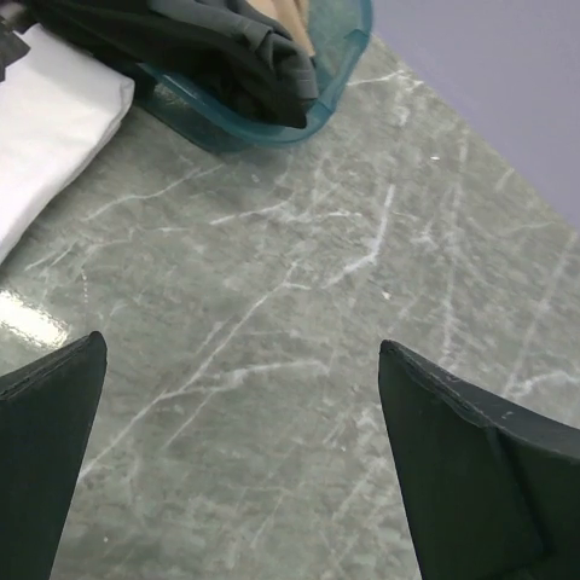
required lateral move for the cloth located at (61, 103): left
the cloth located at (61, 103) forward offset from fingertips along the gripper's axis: 20.9cm
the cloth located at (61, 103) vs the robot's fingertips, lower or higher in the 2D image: higher
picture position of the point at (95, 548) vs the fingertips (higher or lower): lower
